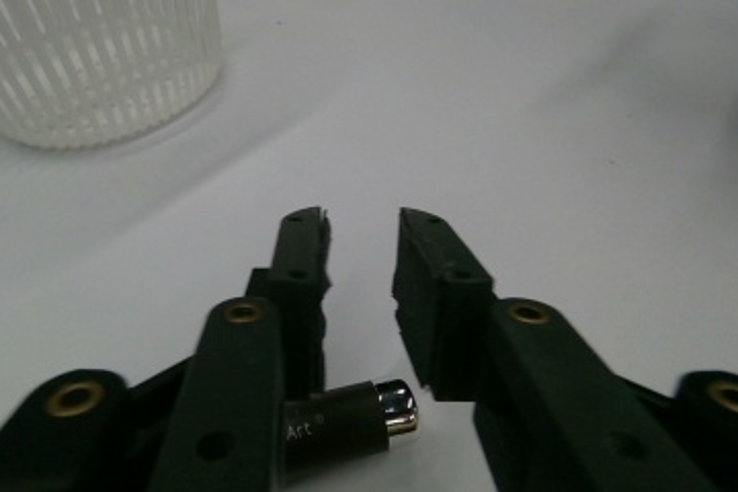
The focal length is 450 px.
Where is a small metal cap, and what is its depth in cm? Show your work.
Location: (398, 402)
Opposite edges: (392, 382), (406, 433)
Span in the image = √((406 − 392)² + (433 − 382)²) = 53 px
Physical span ≈ 1.4 cm
Distance from the camera = focal length × physical span / span in the image = 450 × 1.4 / 53 = 11.9 cm
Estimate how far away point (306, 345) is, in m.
0.079
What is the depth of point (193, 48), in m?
0.213
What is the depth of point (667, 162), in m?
0.221
